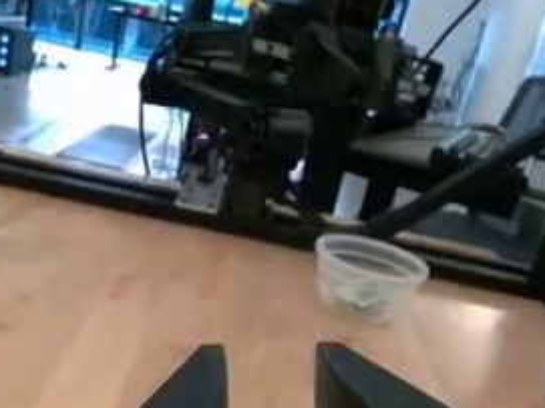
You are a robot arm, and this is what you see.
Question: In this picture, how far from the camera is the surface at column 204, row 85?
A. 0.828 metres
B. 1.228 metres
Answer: A

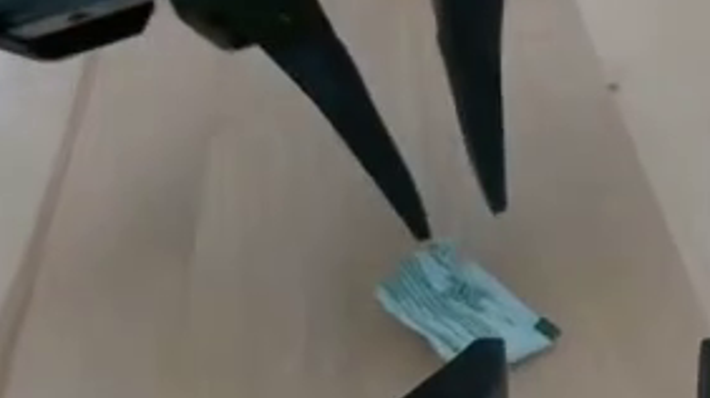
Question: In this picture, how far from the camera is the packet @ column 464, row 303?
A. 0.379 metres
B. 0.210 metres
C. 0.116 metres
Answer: B

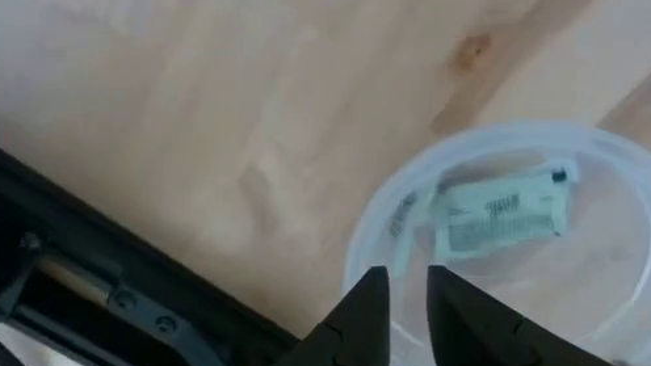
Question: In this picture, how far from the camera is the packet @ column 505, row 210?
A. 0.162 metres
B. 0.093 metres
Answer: A

